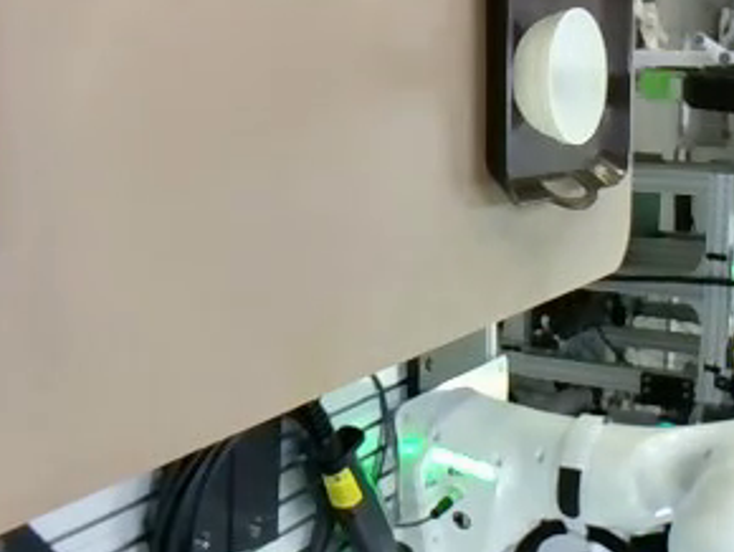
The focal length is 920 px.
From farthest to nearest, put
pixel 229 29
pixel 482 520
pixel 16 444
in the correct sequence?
pixel 482 520 > pixel 229 29 > pixel 16 444

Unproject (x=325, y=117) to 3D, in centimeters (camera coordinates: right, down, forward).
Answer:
(-3.0, -10.9, 63.0)

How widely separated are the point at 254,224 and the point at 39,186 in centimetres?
17.2

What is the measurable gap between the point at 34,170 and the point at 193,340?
0.154m

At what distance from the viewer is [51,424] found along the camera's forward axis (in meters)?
0.450

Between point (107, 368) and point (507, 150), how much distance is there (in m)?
0.387

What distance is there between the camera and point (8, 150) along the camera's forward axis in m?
0.408

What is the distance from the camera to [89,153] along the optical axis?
0.458 metres

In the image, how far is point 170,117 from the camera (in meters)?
0.506

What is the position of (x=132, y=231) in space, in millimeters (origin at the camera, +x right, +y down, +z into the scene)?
(-128, -25, 491)

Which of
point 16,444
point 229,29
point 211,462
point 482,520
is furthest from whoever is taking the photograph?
point 482,520

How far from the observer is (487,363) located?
0.980 meters

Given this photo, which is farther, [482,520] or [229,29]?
[482,520]

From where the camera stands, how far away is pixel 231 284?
56.1 cm

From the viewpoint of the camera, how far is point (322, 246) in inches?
25.40

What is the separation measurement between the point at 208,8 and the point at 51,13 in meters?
0.123

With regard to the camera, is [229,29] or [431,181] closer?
[229,29]

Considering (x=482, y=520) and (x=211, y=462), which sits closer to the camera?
(x=211, y=462)

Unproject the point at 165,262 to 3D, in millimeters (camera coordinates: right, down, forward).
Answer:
(-115, -9, 517)

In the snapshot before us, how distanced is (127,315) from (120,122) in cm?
10.5

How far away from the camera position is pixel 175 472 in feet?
2.173

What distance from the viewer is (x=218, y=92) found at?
1.763 feet

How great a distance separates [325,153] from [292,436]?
256 millimetres
